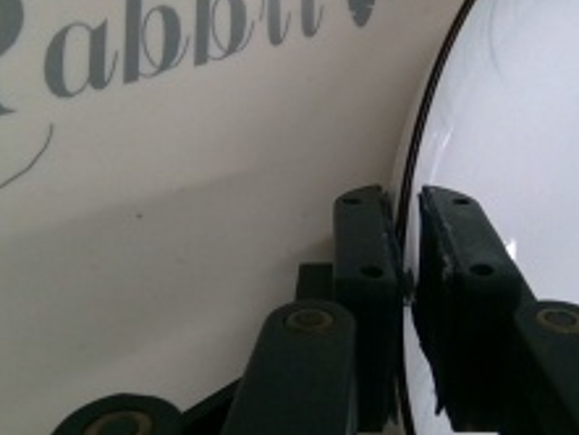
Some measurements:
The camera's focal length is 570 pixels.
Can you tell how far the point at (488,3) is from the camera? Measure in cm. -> Looks like 11.6 centimeters.
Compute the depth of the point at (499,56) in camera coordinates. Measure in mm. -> Close to 116 millimeters.
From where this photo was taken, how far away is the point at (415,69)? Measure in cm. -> Close to 11.8 centimeters.
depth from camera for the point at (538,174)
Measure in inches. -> 4.9 inches or so.
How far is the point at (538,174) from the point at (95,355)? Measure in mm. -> Close to 99 millimeters.
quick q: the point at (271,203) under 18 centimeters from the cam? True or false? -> true
